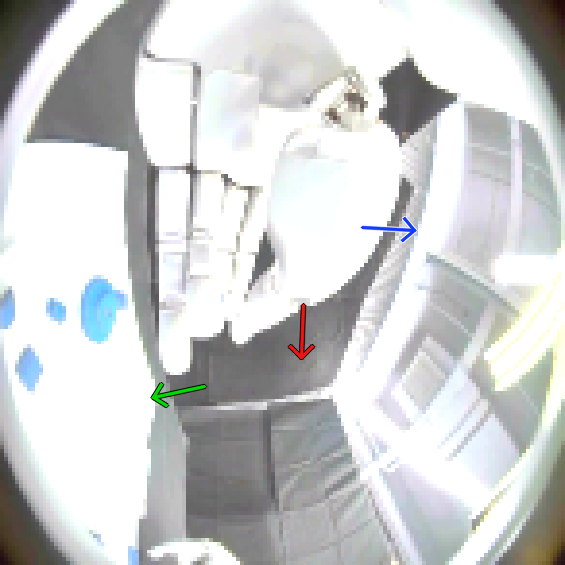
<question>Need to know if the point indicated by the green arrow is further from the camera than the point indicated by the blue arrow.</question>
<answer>No</answer>
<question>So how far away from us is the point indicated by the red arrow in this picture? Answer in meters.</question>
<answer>1.184</answer>
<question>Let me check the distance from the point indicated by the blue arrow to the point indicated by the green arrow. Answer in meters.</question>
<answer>2.006</answer>
